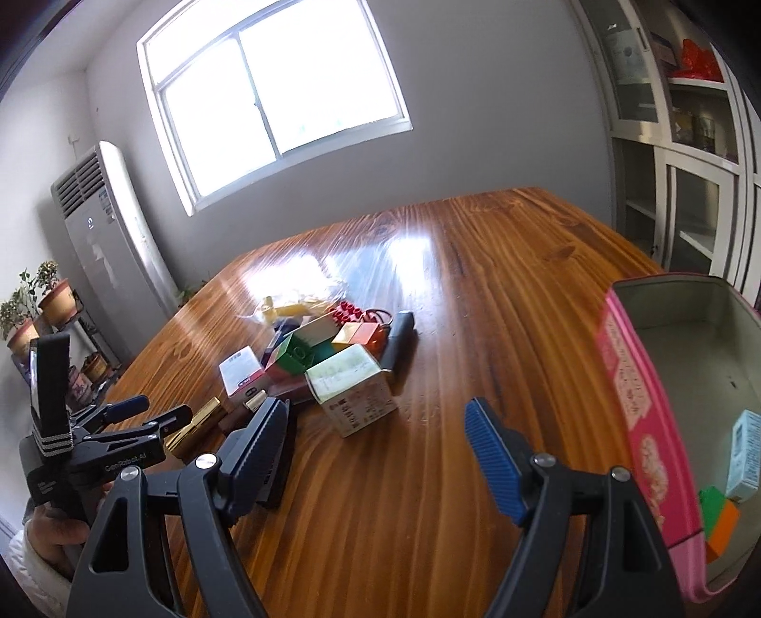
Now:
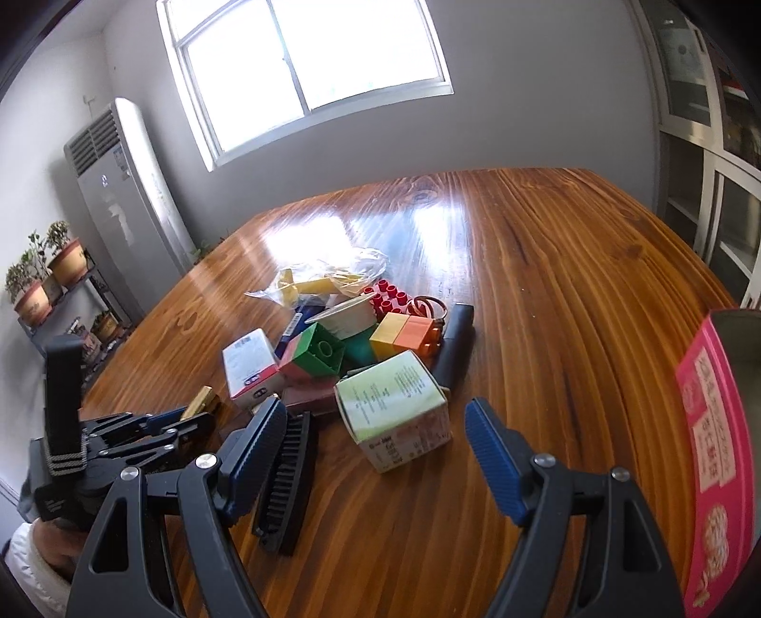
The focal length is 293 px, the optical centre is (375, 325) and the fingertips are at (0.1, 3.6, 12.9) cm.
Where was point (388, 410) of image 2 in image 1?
[341, 381]
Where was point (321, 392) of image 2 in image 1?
[298, 384]
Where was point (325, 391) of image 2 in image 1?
[301, 383]
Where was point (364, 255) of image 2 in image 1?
[329, 283]
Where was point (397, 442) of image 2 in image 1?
[351, 405]
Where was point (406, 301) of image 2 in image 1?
[361, 314]
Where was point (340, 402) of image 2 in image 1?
[309, 381]
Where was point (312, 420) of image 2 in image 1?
[291, 406]
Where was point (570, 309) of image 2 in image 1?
[498, 307]
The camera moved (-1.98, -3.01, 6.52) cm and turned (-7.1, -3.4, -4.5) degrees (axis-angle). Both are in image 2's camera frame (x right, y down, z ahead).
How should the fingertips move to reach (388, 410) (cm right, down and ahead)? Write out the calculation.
In image 1: (341, 381)
Lens distortion: small
With the camera's turn undone = (341, 381) rotated by (7.1, 3.4, 4.5) degrees = (356, 342)
Shift in y = 342 - 410 = -68 px
Pixels from centre = 342 - 325 = 17 px
Depth = (focal length * move down - pixels from centre * move ahead) / shift = (293 * (-3.01) - 17 * 6.52) / (-68) = (-881.93 - 110.84) / (-68) = -992.77 / (-68) = 14.6 cm
Right of the camera ≈ 0.7 cm
Down from the camera ≈ 4.4 cm
From the fingertips = (right, down, depth) - fingertips = (0.7, 4.4, 14.6) - (0.1, 3.6, 12.9) = (0.6, 0.8, 1.7) cm
Would the fingertips close on that exact spot? maybe
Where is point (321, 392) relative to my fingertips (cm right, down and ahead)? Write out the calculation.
In image 1: (298, 384)
Lens distortion: small
With the camera's turn undone = (298, 384) rotated by (7.1, 3.4, 4.5) degrees = (315, 341)
Shift in y = 341 - 392 = -51 px
Pixels from centre = 341 - 325 = 16 px
Depth = (focal length * move down - pixels from centre * move ahead) / shift = (293 * (-3.01) - 16 * 6.52) / (-51) = (-881.93 - 104.32) / (-51) = -986.25 / (-51) = 19.3 cm
Right of the camera ≈ -3.6 cm
Down from the camera ≈ 4.6 cm
From the fingertips = (right, down, depth) - fingertips = (-3.6, 4.6, 19.3) - (0.1, 3.6, 12.9) = (-3.7, 1.0, 6.4) cm
Would the fingertips close on that exact spot? no
